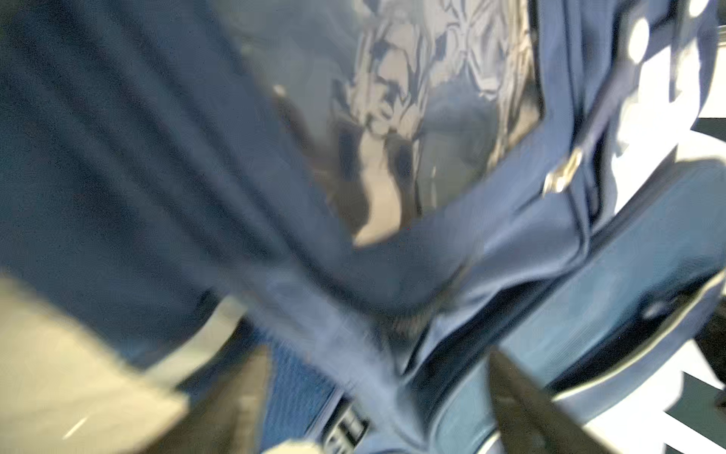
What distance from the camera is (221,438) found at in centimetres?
7.2

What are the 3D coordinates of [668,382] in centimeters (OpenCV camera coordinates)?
(65.9, 33.6, 55.6)

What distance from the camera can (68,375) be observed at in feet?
0.317

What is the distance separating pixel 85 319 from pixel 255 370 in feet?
0.222

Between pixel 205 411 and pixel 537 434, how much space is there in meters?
0.084

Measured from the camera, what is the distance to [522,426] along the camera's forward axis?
7.2 cm

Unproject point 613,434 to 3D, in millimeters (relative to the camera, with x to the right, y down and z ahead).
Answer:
(599, 494, 620)

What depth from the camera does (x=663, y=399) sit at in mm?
560

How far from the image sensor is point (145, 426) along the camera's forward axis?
11.5 centimetres

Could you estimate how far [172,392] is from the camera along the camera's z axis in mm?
117

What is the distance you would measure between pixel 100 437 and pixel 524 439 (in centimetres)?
16.4

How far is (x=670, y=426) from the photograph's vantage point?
0.550m

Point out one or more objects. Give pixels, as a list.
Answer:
- student bag [117, 157]

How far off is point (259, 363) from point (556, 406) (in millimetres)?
89

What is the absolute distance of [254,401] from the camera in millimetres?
86
